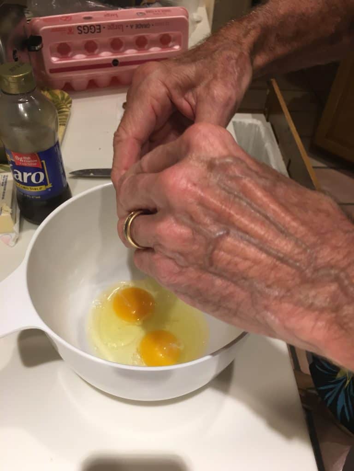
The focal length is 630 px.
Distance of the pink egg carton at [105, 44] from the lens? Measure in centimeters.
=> The camera is 115.4 cm from the pink egg carton at [105, 44].
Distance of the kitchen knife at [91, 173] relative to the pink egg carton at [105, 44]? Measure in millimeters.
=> roughly 283 mm
